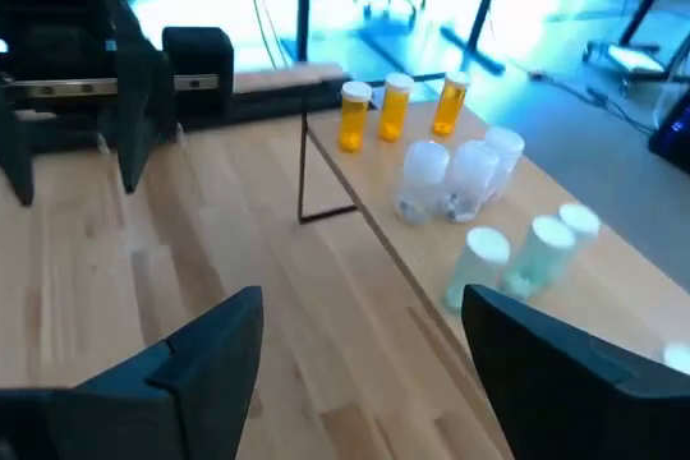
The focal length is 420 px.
<question>Could a parallel gripper set to 14 mm close around the white cap at pixel <428, 155>?</question>
<answer>nope</answer>
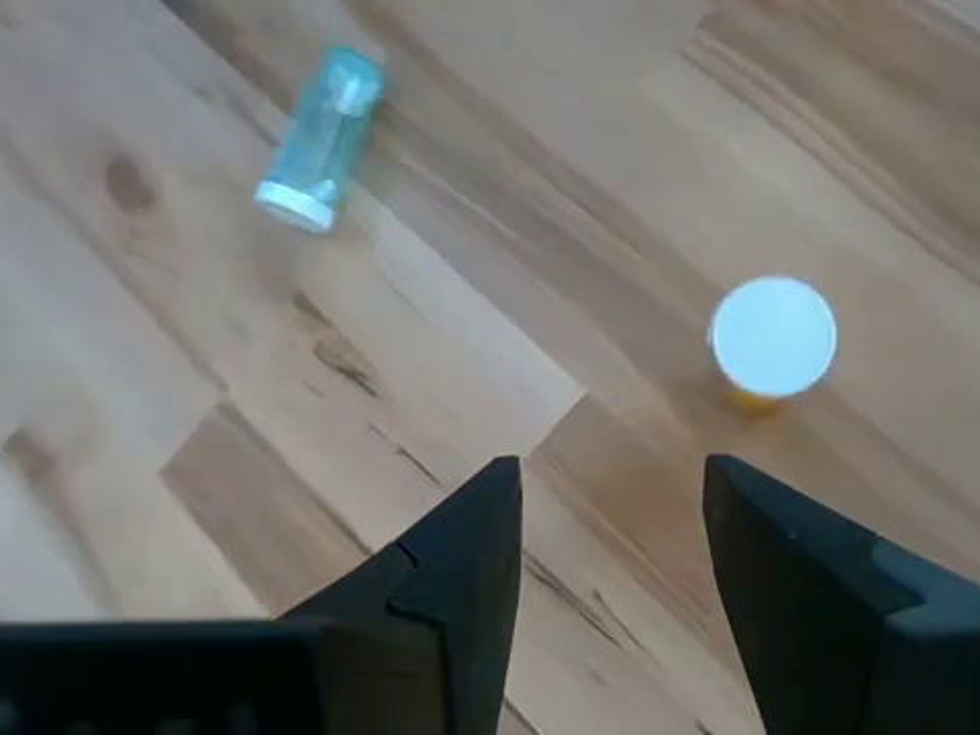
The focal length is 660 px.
<question>Could a parallel gripper set to 60 mm close around the ribbed white cap at pixel <772, 325>?</question>
<answer>yep</answer>
